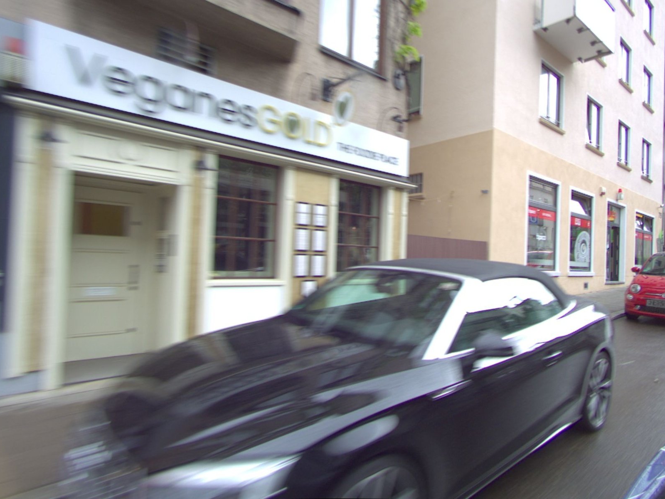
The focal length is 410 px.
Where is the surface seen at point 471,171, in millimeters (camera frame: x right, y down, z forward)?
(3310, -1781, 9688)

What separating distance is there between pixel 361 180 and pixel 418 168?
4635 mm

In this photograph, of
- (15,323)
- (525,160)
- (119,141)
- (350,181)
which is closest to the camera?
(15,323)

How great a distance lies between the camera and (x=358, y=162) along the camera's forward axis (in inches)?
258

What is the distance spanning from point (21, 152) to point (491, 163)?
852cm

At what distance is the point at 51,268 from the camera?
4.05m

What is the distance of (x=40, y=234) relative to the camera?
3992 mm

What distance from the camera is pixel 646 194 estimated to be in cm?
1678

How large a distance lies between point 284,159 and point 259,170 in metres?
1.53

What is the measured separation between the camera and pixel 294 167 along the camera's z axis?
5803mm

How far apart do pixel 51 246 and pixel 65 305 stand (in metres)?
1.18

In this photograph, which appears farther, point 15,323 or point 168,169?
point 168,169

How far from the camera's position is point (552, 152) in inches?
440

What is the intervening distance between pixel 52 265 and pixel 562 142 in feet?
40.3

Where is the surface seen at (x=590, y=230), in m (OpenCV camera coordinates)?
(8.57, -0.62, 13.48)

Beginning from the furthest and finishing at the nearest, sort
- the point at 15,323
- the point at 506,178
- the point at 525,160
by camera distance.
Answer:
the point at 525,160 → the point at 506,178 → the point at 15,323

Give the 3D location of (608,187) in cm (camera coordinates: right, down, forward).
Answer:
(937, -202, 1372)

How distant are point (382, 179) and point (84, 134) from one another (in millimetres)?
4189

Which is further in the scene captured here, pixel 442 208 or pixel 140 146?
pixel 442 208

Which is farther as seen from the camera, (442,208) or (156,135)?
(442,208)

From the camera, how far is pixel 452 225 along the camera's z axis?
10075 mm

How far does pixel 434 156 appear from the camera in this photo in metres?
10.5

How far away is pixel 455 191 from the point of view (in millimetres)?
10036
